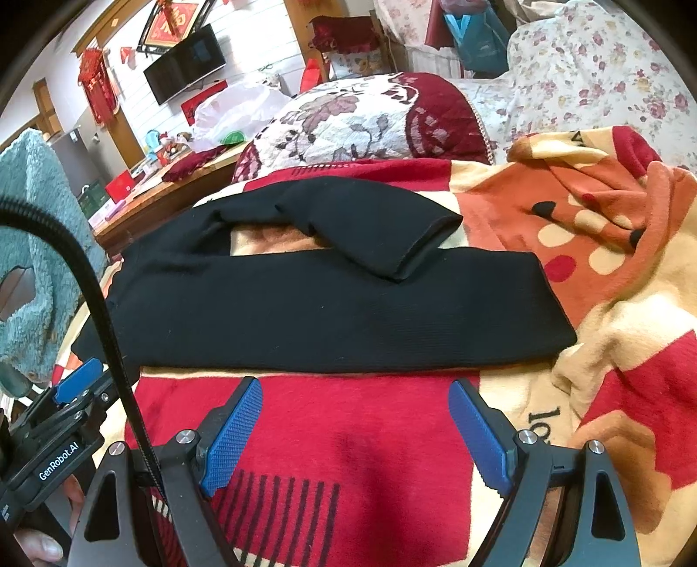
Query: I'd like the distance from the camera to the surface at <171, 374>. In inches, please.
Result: 8.0 in.
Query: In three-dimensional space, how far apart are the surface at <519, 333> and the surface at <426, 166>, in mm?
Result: 274 mm.
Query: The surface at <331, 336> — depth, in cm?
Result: 18.5 cm.
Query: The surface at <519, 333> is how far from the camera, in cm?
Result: 16.2 cm.
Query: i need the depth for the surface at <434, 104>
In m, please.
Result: 0.372 m.
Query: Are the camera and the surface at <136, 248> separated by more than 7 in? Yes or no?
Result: Yes.
